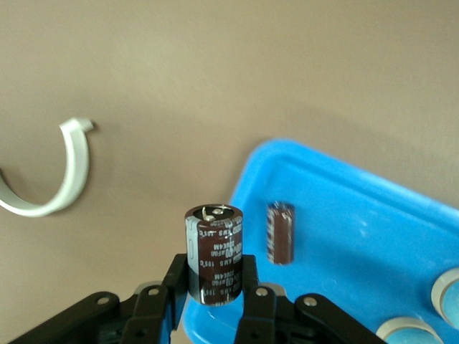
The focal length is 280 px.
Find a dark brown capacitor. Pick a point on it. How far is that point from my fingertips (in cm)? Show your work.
Where the fingertips would meet: pixel (214, 280), depth ≈ 16.4 cm
Dark brown capacitor: pixel (214, 225), depth ≈ 13.4 cm
Forward = object depth − fingertip depth = 13.4 − 16.4 = -3.0 cm
Right of the fingertips ≈ 0.2 cm
Down from the fingertips ≈ -3.8 cm
Straight-line distance = √(forward² + right² + down²) = √((-3.0)² + 0.2² + (-3.8)²) = 4.8 cm
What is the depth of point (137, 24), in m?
0.318
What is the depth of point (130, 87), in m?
0.331
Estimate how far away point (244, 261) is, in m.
0.150
